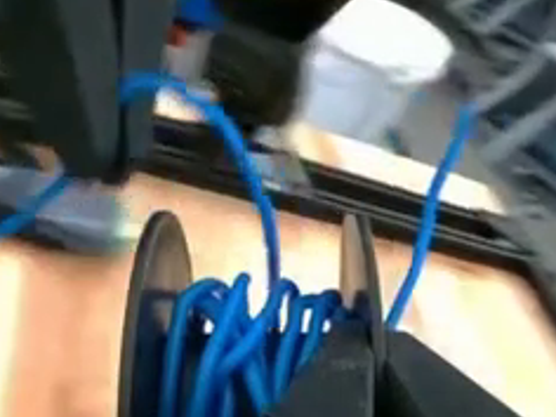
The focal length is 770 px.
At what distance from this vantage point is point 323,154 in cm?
81.6

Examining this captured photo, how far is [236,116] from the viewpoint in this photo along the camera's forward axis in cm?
67.9

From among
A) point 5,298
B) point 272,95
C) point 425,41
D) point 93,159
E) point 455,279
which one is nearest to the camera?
point 93,159

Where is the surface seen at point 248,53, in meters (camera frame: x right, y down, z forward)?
(-0.024, -0.127, 0.632)

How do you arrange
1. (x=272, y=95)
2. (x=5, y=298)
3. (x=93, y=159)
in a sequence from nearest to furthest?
(x=93, y=159)
(x=5, y=298)
(x=272, y=95)

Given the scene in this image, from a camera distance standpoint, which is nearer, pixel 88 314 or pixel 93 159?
pixel 93 159

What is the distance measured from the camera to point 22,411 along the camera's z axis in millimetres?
424

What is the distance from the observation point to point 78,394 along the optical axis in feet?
1.474

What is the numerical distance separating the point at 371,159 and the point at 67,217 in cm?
42.7

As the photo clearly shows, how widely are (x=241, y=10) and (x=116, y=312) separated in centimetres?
32.4

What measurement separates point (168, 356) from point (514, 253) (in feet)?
2.475

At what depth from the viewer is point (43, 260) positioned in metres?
0.524

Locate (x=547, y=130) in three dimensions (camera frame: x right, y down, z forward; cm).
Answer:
(76.1, -21.8, 212.9)

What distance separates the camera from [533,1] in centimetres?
344.9

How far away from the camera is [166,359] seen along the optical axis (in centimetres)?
12.6

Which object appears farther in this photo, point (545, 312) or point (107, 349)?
point (545, 312)

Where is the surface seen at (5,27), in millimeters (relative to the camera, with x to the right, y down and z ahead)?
(-53, -35, 150)

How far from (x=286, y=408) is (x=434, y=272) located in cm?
69.1

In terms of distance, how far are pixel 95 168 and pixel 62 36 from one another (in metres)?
0.025

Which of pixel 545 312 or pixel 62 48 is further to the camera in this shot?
pixel 545 312

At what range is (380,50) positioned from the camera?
1.794 m

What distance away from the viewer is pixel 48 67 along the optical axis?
0.472 feet

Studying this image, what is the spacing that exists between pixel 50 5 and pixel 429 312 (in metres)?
0.589
